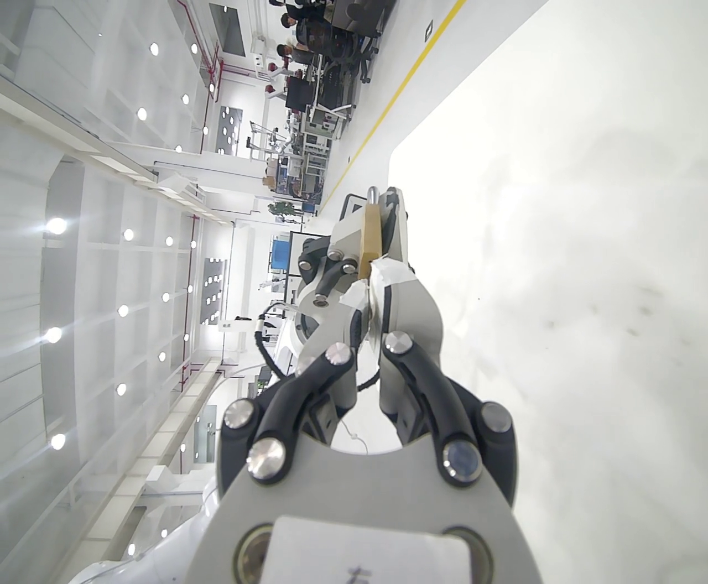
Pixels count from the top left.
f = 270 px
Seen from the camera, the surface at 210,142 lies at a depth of 6.25 metres.
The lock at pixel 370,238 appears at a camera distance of 0.14 metres.
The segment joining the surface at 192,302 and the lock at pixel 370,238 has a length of 7.19 metres.
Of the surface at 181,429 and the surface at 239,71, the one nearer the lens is the surface at 181,429.
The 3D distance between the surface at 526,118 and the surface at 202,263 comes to 7.08 metres.
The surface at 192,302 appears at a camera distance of 6.22 metres.
